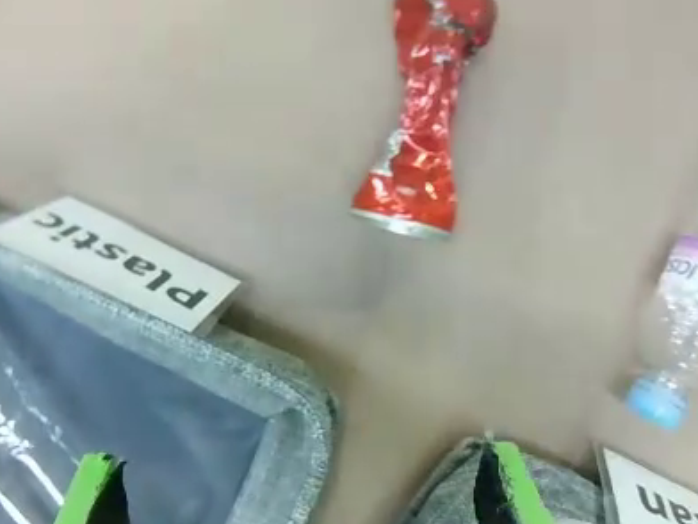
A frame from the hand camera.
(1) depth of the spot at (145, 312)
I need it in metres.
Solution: 0.256 metres
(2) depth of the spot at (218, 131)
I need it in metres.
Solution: 0.336 metres
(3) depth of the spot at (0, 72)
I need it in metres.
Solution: 0.336 metres
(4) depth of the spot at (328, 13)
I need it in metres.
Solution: 0.332 metres
